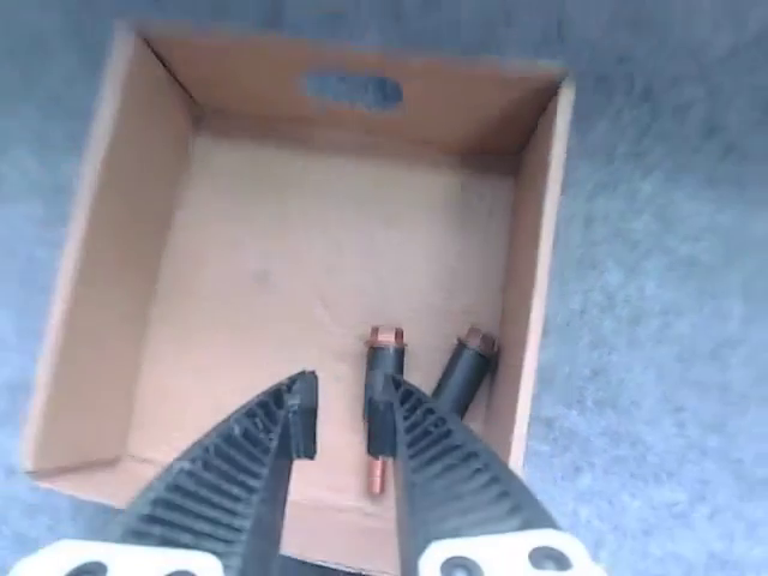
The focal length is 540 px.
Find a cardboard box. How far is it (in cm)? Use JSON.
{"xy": [259, 219], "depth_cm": 29.7}
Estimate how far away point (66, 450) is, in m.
0.230
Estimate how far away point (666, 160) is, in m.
0.279
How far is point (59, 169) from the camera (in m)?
0.323
